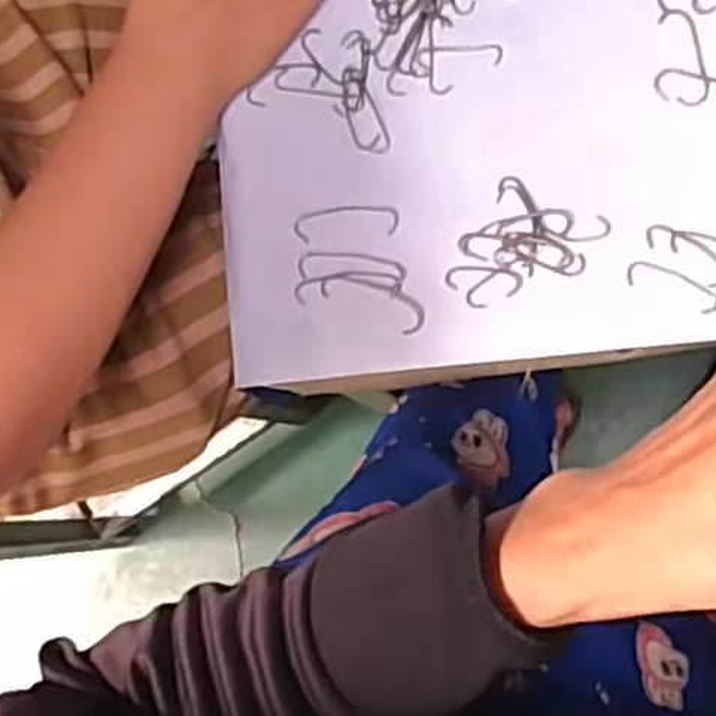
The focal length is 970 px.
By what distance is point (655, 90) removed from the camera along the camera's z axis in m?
0.45

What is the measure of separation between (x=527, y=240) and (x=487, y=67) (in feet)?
0.29

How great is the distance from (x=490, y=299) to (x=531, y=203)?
49 mm

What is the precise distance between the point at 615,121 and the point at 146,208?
0.714 feet

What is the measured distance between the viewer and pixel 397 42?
467 millimetres

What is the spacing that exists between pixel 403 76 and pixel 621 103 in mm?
103

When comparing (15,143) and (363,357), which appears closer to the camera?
(363,357)

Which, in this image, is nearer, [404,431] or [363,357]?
[363,357]

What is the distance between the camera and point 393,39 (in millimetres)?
467

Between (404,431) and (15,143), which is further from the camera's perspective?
(404,431)

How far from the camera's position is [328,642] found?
30.2 centimetres

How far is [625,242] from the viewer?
0.44 meters

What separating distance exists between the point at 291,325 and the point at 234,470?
0.81m

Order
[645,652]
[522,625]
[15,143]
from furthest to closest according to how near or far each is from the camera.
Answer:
[645,652], [15,143], [522,625]

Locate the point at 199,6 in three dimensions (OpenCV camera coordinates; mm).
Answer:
(-72, -158, 435)

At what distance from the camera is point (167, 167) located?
43.3 cm

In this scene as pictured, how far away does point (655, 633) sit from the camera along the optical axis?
0.59 metres

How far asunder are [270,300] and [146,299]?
0.10 meters

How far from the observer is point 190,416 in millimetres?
533

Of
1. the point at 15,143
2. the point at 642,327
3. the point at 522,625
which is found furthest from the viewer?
the point at 15,143

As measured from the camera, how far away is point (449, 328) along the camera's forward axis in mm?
444

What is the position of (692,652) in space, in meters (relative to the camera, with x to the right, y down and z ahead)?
(0.205, 0.180, 0.591)

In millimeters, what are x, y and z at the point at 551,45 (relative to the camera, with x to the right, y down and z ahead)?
(92, -148, 456)
